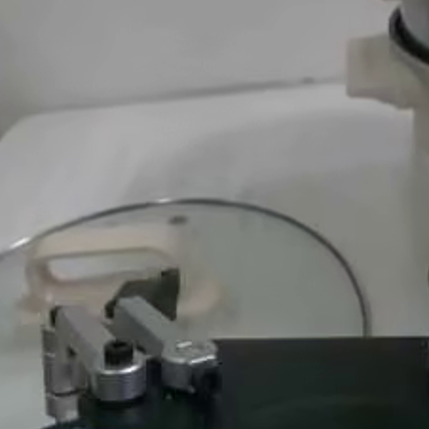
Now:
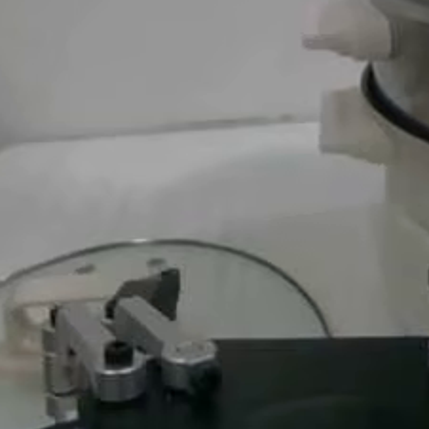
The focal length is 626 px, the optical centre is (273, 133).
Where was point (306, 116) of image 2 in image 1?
[327, 78]
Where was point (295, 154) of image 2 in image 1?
[317, 115]
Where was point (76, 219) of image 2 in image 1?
[97, 182]
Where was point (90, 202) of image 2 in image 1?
[110, 165]
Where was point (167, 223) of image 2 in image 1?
[189, 184]
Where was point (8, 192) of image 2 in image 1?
[29, 158]
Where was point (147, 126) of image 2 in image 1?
[166, 91]
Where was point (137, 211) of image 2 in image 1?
[158, 173]
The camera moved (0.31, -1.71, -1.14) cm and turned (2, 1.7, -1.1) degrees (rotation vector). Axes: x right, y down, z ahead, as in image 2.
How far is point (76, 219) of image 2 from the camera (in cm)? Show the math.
Match in image 1: (97, 182)
Lens distortion: small
Without the rotation = (97, 182) rotated by (-2, -1.7, 1.1) degrees = (75, 201)
Parallax in y = 201 − 219 = -18 px
Pixels from centre = 201 − 133 = 68 px
Depth = (focal length × move down − pixels from centre × move ahead) ÷ parallax = (626 × (-1.71) − 68 × (-1.14)) ÷ (-18) = (-1070.46 − (-77.52)) ÷ (-18) = -992.94 ÷ (-18) = 55.2 cm
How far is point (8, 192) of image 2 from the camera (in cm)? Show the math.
Match in image 1: (29, 158)
Lens distortion: small
Without the rotation = (29, 158) rotated by (-2, -1.7, 1.1) degrees = (6, 175)
Parallax in y = 175 − 192 = -17 px
Pixels from centre = 175 − 133 = 42 px
Depth = (focal length × move down − pixels from centre × move ahead) ÷ parallax = (626 × (-1.71) − 42 × (-1.14)) ÷ (-17) = (-1070.46 − (-47.88)) ÷ (-17) = -1022.58 ÷ (-17) = 60.2 cm
